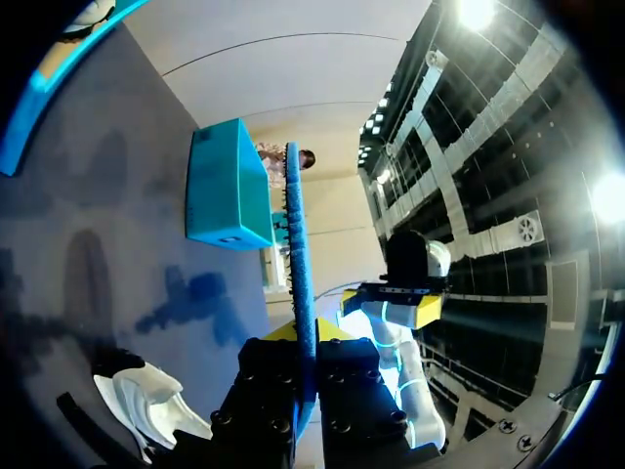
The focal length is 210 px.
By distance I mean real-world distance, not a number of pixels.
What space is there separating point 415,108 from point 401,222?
336.0 centimetres

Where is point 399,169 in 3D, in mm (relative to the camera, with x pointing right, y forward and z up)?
(2632, 5444, 2057)

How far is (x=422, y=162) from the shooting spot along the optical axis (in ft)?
14.93

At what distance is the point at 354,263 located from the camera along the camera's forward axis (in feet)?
8.03

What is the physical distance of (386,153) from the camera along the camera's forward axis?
5.86 metres

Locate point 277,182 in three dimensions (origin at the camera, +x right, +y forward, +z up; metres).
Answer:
(-0.323, 1.976, 0.565)

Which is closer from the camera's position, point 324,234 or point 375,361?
point 375,361

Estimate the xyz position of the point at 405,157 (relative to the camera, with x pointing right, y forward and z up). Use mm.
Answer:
(2716, 5126, 2327)

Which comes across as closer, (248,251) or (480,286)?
(248,251)

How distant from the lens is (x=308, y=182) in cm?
286.4

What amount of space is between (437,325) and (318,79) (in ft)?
19.35

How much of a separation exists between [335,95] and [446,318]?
17.475ft

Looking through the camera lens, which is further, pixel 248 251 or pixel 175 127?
pixel 248 251

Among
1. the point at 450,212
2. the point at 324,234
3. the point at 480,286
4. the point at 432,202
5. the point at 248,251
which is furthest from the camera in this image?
the point at 432,202

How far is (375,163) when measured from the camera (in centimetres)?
640.9

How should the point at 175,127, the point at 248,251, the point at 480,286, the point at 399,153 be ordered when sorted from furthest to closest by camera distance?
the point at 399,153 > the point at 480,286 > the point at 248,251 > the point at 175,127

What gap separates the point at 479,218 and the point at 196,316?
4663 millimetres

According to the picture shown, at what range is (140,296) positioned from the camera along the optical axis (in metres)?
0.23

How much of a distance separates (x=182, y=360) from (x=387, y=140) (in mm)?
6942

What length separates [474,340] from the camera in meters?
3.15

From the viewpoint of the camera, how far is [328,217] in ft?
8.78

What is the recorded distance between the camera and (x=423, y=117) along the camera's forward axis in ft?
13.01

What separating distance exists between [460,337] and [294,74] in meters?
5.73
